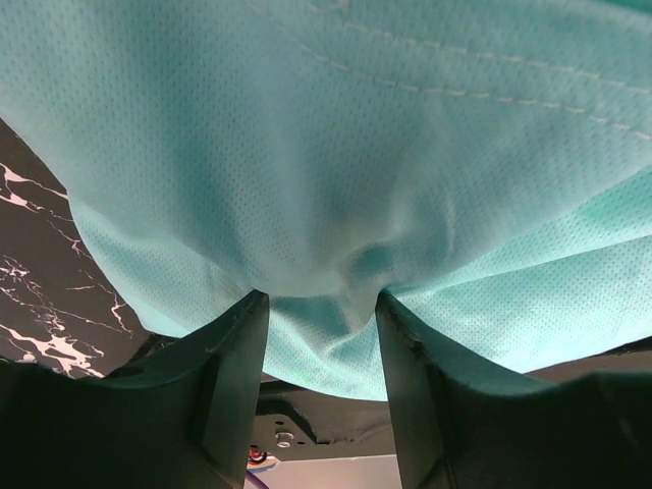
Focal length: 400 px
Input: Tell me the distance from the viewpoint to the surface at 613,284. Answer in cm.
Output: I'd estimate 13.7 cm.
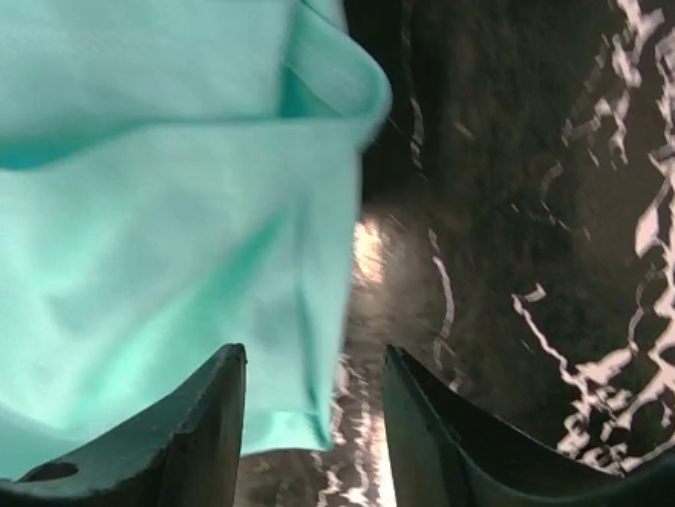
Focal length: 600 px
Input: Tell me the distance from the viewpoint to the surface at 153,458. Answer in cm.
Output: I'd estimate 7.8 cm.
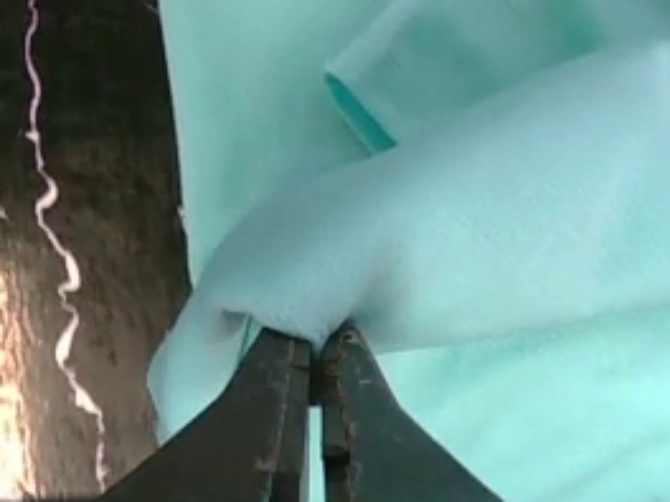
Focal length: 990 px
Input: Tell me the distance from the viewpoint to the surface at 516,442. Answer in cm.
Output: I'd estimate 24.4 cm.
